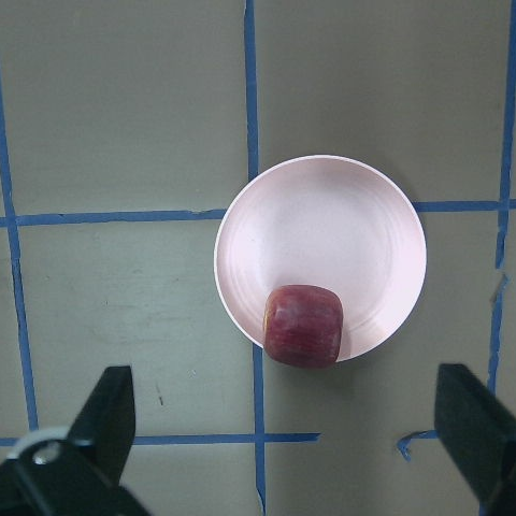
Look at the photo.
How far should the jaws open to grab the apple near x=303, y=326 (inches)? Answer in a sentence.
I'd put it at 2.6 in.
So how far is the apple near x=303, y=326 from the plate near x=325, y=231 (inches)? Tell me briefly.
~4.0 in
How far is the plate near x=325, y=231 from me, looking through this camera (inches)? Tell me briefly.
Maybe 18.9 in.
